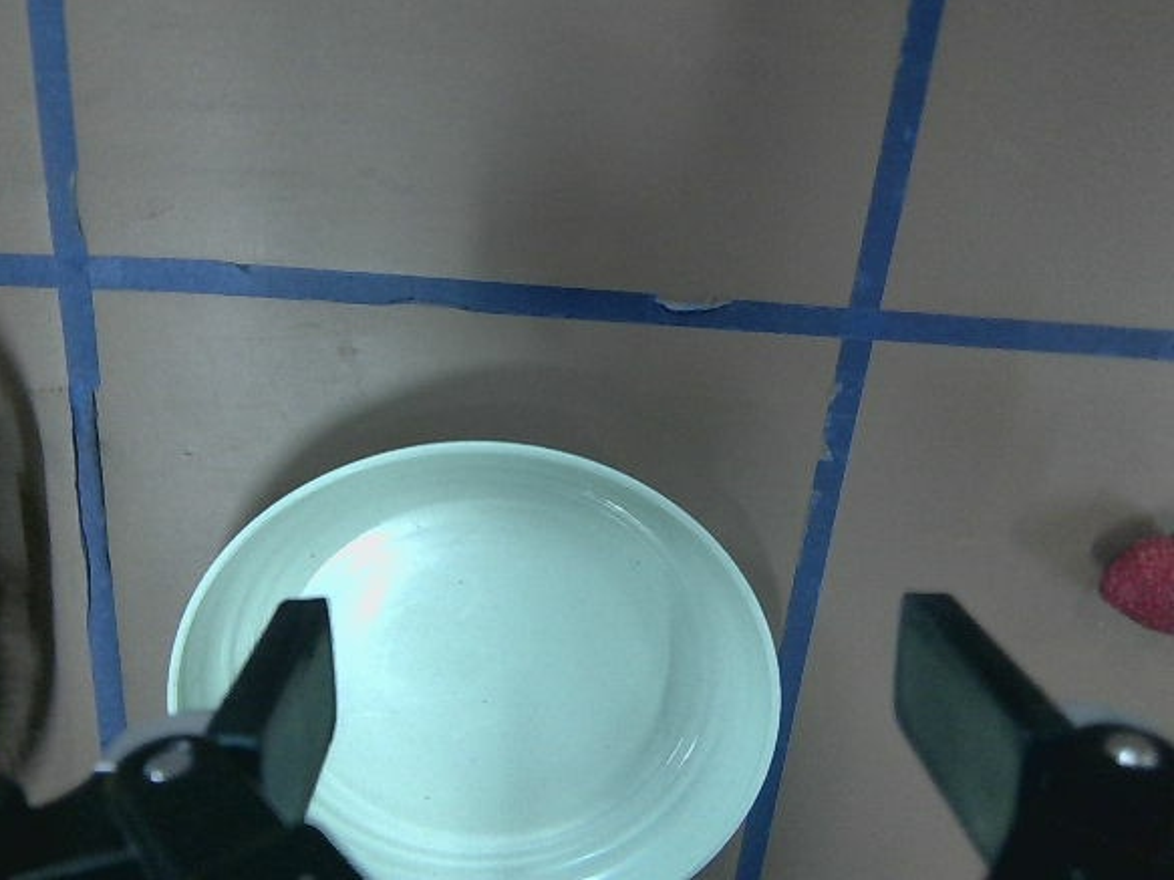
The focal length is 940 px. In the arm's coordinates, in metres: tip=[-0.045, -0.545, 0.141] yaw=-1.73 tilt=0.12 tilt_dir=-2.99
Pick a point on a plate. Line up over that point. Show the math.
Plate: pixel (488, 661)
Going straight down, the gripper lands at: (575, 377)
Offset right in the image ≈ -0.031 m
Offset up in the image ≈ -0.099 m
Image right, in the arm's axes = (cos(yaw), sin(yaw)) = (cos(-1.73), sin(-1.73)) = (-0.159, -0.987)
Image up, in the arm's axes = (-sin(yaw), cos(yaw)) = (0.987, -0.159)
Move = offset right × image right + offset up × image up = -0.031 × (-0.159, -0.987) + (-0.099) × (0.987, -0.159) = (-0.093, 0.046) m
New position = tip + move = (-0.045, -0.545) + (-0.093, 0.046) = (-0.138, -0.499) m
Distance to move = √((-0.093)² + 0.046²) = 0.104 m
Lined up before moving (within 0.02 m)? 0.104 ≥ 0.02, so no
